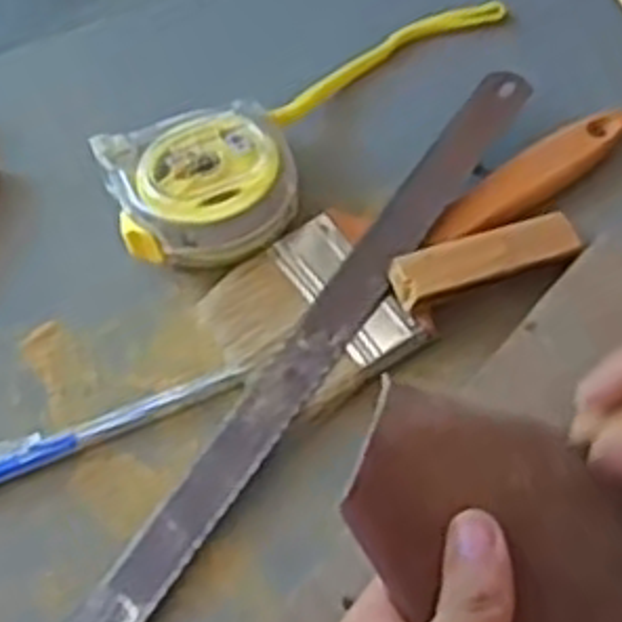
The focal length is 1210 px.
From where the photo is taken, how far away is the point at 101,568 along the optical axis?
41.6 centimetres

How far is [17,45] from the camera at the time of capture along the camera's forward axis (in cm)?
122.4

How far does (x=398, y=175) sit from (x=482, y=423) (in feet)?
0.52

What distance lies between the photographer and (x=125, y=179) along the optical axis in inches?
18.65

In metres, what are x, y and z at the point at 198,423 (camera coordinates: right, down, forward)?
(-0.040, 0.041, 0.440)

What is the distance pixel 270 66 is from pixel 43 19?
24.8 cm

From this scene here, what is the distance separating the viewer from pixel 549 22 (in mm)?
1019

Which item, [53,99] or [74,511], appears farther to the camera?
[53,99]

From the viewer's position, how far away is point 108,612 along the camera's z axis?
15.96 inches

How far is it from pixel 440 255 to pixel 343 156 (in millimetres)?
82

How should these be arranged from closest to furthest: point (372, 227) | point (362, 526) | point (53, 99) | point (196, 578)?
1. point (362, 526)
2. point (196, 578)
3. point (372, 227)
4. point (53, 99)

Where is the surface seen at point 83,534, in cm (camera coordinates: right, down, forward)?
(-7.8, 7.7, 42.3)

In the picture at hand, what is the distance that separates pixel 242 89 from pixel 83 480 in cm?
76.8

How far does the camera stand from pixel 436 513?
344mm

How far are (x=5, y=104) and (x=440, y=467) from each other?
37.15 inches

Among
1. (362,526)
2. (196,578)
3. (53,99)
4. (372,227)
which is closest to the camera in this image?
(362,526)

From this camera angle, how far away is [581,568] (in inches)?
14.04

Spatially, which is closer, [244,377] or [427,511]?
[427,511]

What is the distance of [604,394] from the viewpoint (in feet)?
1.16

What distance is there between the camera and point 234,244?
1.519ft

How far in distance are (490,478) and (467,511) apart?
1.6cm

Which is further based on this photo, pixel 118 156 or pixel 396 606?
pixel 118 156

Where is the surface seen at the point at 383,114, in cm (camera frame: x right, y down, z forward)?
(3.1, -8.3, 51.5)
